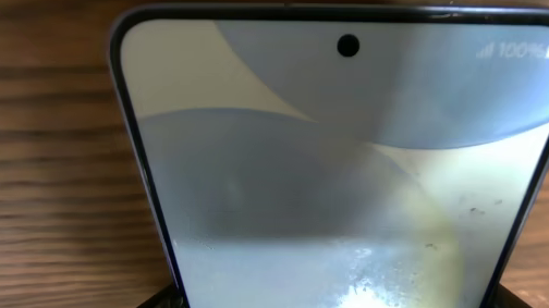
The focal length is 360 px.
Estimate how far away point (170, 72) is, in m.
0.056
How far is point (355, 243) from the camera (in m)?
0.076
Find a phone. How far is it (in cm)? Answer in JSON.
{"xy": [346, 128], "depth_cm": 6.2}
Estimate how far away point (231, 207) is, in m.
0.071
